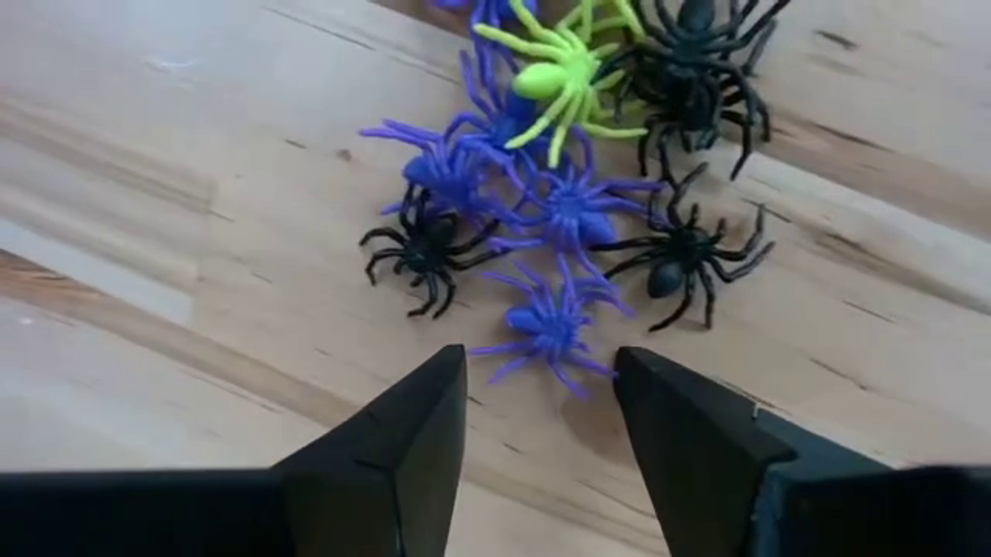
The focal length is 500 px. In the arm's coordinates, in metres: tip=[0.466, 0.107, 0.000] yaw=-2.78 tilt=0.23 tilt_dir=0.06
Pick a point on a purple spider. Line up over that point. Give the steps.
Purple spider: at (541, 327)
Going straight down, the gripper lands at: (556, 354)
Error right in the picture ≈ -0.003 m
Error up in the picture ≈ 0.006 m
Picture right, in the arm's axes = (cos(yaw), sin(yaw)) = (cos(-2.78), sin(-2.78)) = (-0.935, -0.354)
Picture up, in the arm's axes = (-sin(yaw), cos(yaw)) = (0.354, -0.935)
Move = error right × picture right + error up × picture up = -0.003 × (-0.935, -0.354) + 0.006 × (0.354, -0.935) = (0.005, -0.005) m
New position = tip + move = (0.466, 0.107) + (0.005, -0.005) = (0.471, 0.102) m
Distance to move = √(0.005² + (-0.005)²) = 0.007 m
Lined up before the move (within 0.02 m)? 0.007 < 0.02, so yes
